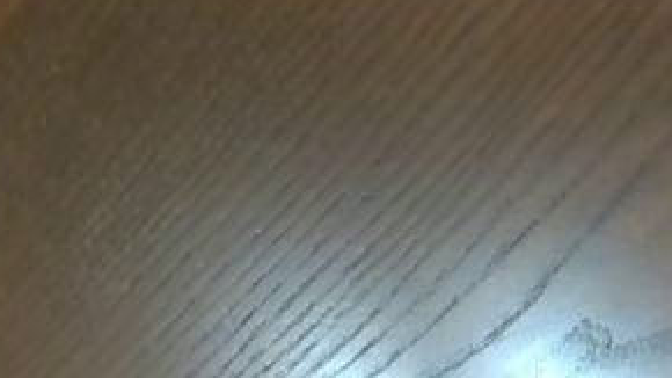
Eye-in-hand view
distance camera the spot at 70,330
23.1 cm
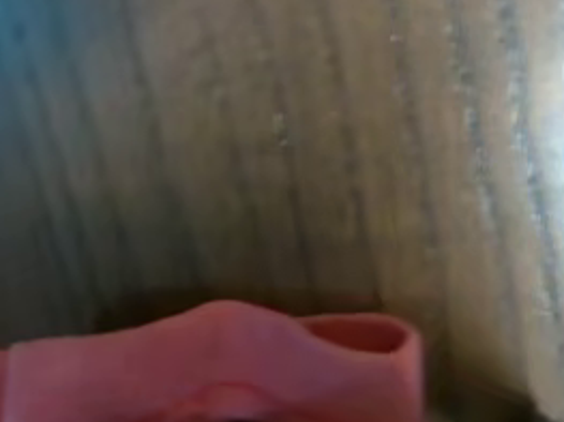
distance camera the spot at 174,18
7.8 cm
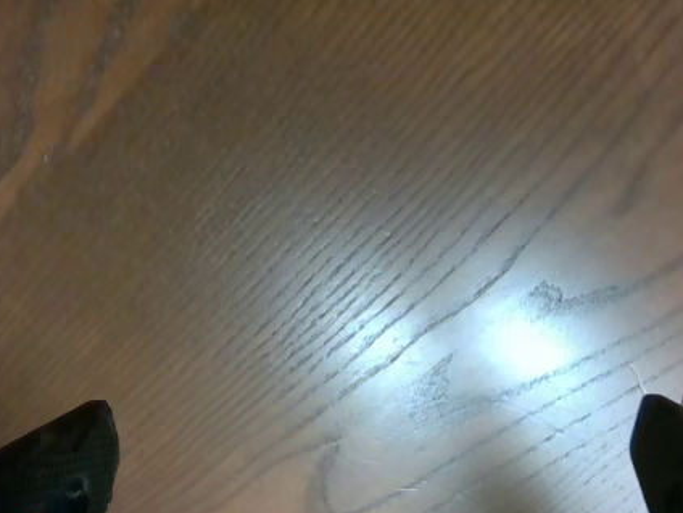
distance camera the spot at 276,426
26.7 cm
